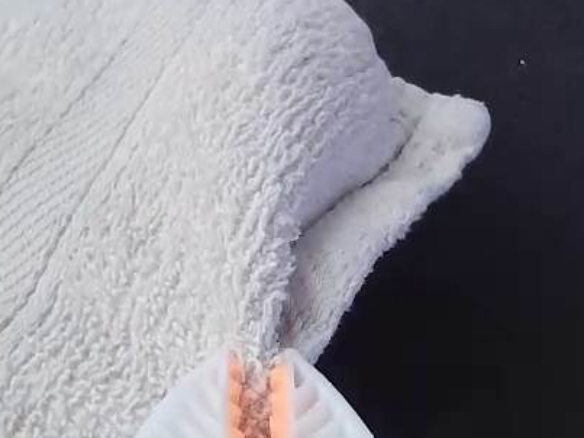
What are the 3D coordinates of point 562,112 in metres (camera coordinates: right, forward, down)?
(0.067, 0.186, -0.027)

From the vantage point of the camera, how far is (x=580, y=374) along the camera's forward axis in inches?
6.73

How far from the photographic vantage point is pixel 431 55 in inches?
7.77

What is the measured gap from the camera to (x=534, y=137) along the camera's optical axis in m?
0.186

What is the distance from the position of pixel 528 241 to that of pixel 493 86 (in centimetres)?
4.0

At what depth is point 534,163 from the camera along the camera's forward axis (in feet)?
0.607

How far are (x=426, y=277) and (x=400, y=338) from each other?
0.016 meters

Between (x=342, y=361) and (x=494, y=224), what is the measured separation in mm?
49

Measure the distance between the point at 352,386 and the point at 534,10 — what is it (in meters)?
0.106

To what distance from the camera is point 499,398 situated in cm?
17.5

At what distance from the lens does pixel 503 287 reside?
0.593ft

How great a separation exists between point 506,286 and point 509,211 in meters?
0.018

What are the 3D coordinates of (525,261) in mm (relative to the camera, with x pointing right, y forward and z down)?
(55, 181, 10)

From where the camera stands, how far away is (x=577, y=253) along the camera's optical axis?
0.583 feet

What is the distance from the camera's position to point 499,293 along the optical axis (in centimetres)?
18.1

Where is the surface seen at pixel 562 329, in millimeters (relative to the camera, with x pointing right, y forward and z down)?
(63, 175, 25)

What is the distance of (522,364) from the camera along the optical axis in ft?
0.576

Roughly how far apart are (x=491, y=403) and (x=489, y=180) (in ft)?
0.174
